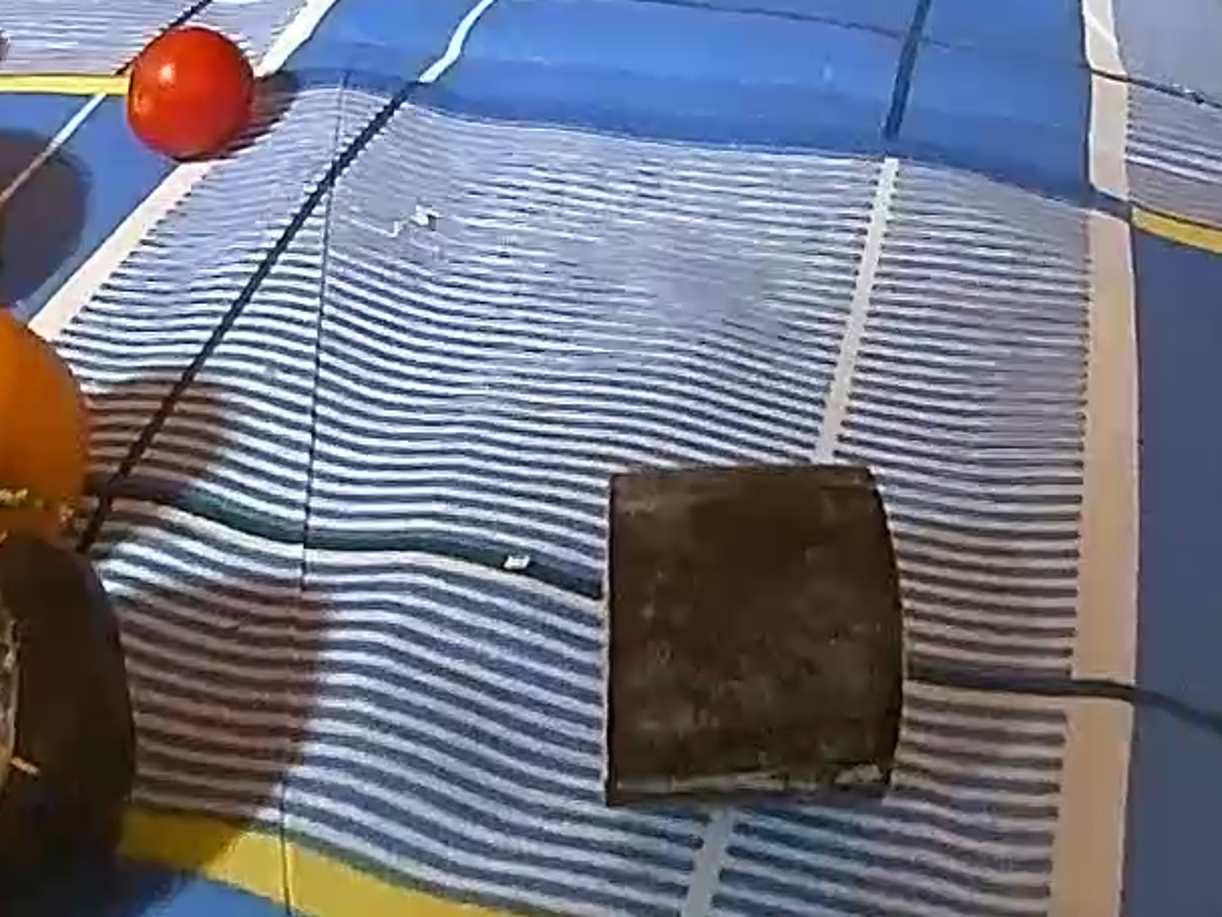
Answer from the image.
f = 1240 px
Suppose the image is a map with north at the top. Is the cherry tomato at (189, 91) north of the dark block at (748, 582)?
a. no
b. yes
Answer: b. yes
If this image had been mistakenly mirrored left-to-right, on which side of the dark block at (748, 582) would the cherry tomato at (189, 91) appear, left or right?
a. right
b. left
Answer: a. right
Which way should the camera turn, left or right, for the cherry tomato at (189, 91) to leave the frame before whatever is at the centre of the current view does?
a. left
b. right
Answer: b. right
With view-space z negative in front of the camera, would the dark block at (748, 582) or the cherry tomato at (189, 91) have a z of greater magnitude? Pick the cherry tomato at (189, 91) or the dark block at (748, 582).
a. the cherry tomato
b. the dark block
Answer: a. the cherry tomato
